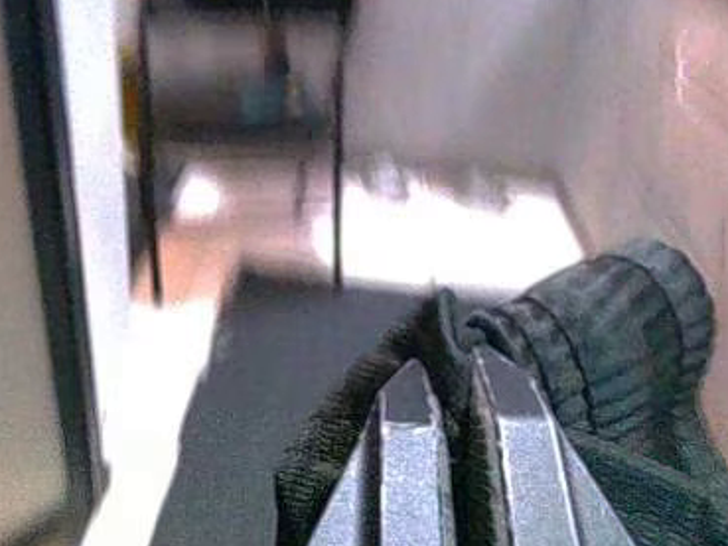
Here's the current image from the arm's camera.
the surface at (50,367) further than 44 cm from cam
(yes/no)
yes
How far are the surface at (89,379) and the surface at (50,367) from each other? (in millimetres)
64 mm
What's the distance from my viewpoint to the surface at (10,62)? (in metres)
0.81 m
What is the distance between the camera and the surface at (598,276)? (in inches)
6 in
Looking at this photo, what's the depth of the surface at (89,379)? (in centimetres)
102 cm
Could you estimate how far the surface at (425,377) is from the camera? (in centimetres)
10 cm
